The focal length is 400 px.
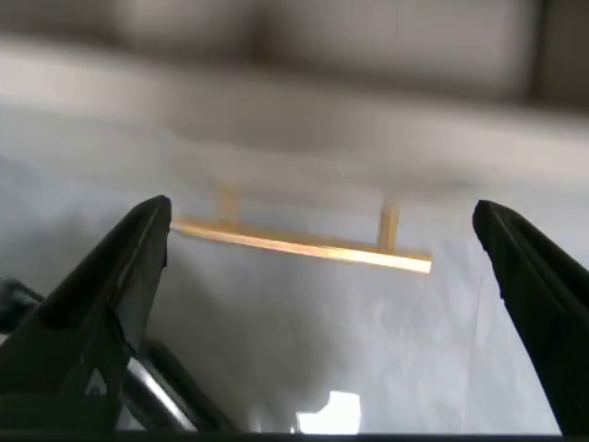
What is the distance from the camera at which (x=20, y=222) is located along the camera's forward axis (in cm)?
66.5

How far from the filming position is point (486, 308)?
0.629 m

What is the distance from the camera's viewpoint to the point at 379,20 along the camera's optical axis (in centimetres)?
31.1

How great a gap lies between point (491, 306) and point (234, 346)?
1.341 feet

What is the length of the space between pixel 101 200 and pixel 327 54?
1.641ft

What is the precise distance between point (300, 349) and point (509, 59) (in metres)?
0.487

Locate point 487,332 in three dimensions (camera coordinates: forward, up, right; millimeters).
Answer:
(624, -173, 300)

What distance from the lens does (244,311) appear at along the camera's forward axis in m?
0.640

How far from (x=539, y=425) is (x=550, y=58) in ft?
1.863

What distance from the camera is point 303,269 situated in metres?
0.641

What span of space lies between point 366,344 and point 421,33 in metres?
0.463

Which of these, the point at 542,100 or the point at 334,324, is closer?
the point at 542,100

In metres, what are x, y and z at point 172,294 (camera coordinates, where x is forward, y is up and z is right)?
(0.643, -0.117, -0.196)

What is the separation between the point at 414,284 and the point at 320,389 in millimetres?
219

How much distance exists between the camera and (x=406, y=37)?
0.308m

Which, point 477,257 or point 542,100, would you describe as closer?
point 542,100

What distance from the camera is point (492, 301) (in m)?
0.630

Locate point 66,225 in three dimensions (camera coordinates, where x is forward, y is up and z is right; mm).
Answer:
(662, -7, -377)

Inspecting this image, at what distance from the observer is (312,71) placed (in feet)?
1.043

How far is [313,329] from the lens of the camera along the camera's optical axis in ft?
2.070

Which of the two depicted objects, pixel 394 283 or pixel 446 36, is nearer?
pixel 446 36
